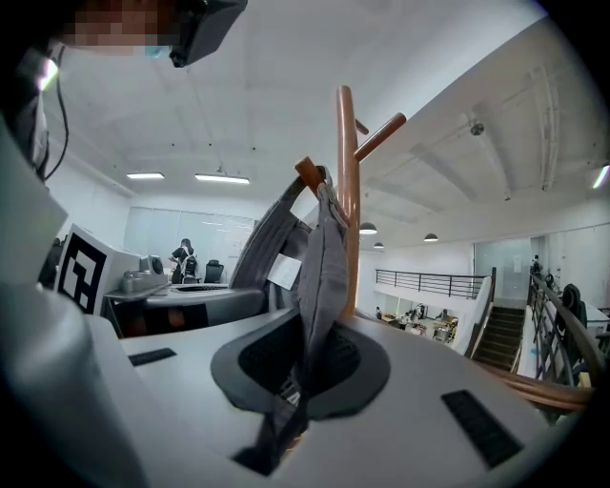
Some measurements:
Query: Work out whether the point at (282, 187) or the coat stand at (345, 172) is the more distant one.
Result: point at (282, 187)
Query: How far away does the point at (198, 161) sit from the point where this was shot, in meters? Number only.
Result: 3.08
Query: How far from the point at (356, 158) is the coat stand at (345, 172), in meters? Number only.
Result: 0.03
